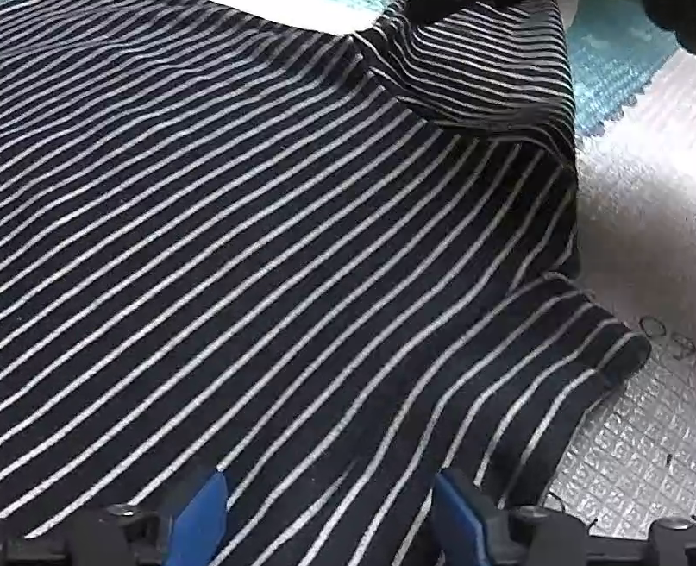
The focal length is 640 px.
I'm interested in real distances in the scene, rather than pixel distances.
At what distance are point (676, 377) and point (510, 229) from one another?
9.1cm

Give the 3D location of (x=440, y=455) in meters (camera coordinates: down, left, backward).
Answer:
(0.051, -0.028, -0.187)

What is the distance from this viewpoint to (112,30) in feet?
1.101

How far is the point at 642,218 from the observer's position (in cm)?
28.6

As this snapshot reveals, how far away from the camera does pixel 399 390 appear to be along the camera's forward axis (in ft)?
0.660

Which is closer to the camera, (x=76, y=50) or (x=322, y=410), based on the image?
(x=322, y=410)

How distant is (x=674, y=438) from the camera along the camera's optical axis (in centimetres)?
20.7

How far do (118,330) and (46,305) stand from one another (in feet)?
0.097

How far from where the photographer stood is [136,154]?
0.856ft

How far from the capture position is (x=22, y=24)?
13.02 inches

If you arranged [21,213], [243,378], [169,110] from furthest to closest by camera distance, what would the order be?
[169,110] > [21,213] > [243,378]

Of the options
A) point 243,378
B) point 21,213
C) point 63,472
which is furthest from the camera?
point 21,213

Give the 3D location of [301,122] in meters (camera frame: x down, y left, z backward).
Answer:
(-0.074, 0.021, -0.289)

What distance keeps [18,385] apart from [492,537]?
6.13 inches

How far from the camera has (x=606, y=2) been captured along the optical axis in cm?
50.6

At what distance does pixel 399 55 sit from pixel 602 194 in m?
0.129

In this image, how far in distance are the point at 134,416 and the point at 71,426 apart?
0.066ft

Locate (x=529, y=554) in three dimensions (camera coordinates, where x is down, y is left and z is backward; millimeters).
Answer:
(38, -26, -84)

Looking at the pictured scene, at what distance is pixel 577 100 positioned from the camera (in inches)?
14.13

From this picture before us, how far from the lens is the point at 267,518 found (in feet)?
0.550

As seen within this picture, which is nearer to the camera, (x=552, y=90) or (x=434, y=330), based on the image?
(x=434, y=330)

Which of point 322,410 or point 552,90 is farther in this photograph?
point 552,90

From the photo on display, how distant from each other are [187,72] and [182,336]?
0.165m
